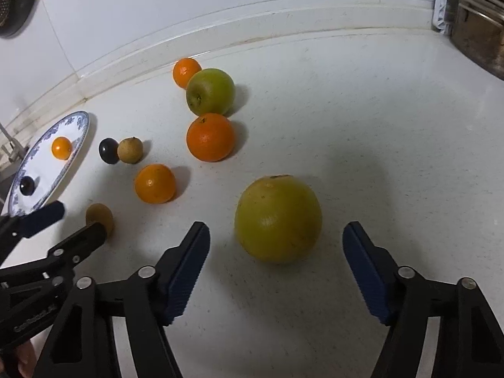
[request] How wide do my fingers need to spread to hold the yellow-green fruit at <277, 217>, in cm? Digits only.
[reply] 4.5
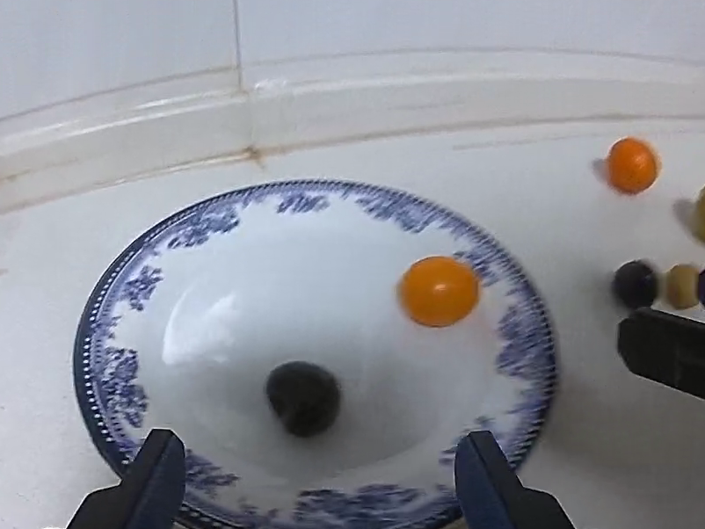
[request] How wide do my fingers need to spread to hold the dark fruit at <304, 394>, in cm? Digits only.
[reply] 2.6
